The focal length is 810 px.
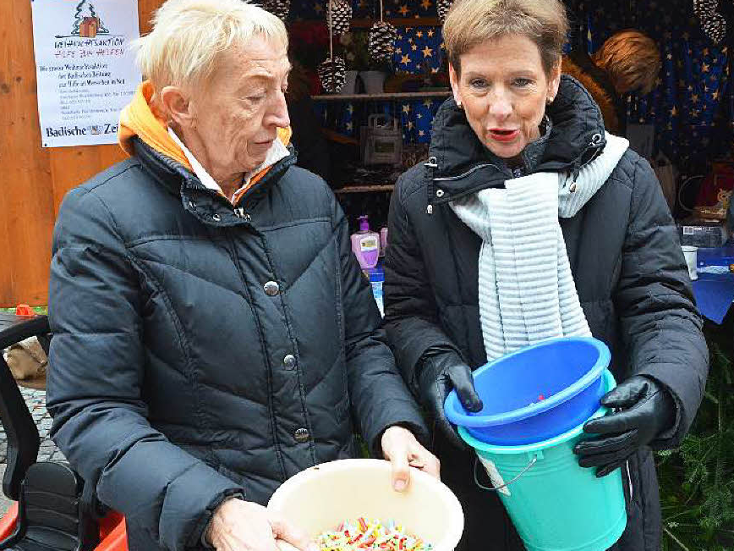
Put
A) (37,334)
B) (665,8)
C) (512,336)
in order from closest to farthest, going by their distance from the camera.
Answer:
(512,336), (37,334), (665,8)

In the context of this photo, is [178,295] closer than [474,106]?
Yes

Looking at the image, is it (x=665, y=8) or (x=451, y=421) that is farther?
(x=665, y=8)

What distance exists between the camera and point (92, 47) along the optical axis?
12.5 ft

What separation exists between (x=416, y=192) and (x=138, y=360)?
790 millimetres

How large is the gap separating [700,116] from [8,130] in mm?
5770

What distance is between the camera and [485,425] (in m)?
1.51

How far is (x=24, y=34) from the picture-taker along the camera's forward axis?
3.78m

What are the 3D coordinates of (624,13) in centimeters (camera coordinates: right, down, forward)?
(218, -222, 694)

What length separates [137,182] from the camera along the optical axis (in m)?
1.55

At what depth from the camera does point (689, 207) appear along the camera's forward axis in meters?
6.89

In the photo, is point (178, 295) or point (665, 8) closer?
point (178, 295)

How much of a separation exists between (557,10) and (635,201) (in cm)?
45

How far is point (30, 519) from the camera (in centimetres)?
255

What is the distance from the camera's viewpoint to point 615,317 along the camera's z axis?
6.10ft

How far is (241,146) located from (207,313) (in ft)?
1.09

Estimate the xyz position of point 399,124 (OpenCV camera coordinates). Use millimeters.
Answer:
(268, -1240, 6709)

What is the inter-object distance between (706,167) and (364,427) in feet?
21.0

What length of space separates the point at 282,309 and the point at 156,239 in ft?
0.90

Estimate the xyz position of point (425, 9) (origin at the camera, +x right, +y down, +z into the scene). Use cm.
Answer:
(49, -220, 675)

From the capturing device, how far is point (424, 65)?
6.83 metres

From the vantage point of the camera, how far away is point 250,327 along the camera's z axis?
154 cm

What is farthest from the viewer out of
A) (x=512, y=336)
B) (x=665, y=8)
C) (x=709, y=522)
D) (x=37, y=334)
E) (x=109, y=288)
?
(x=665, y=8)
